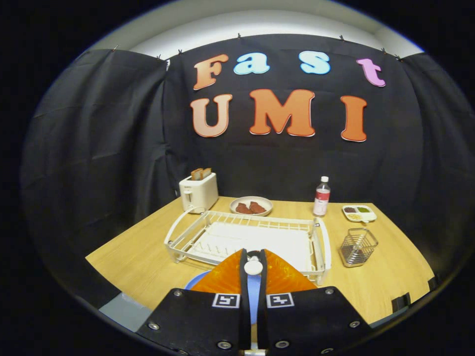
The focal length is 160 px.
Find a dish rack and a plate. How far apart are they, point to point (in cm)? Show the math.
Dish rack: pixel (222, 233), depth ≈ 52.0 cm
Plate: pixel (246, 199), depth ≈ 80.1 cm
Offset in the image plane ≈ 12.7 cm
Depth offset = 80.1 - 52.0 = 28.1 cm
Total distance = √(offset in the image plane² + depth offset²) = √(12.7² + 28.1²) = 30.8 cm
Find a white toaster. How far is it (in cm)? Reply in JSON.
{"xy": [198, 191], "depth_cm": 62.7}
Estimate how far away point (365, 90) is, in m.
0.583
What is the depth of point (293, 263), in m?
0.367
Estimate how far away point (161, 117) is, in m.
0.832
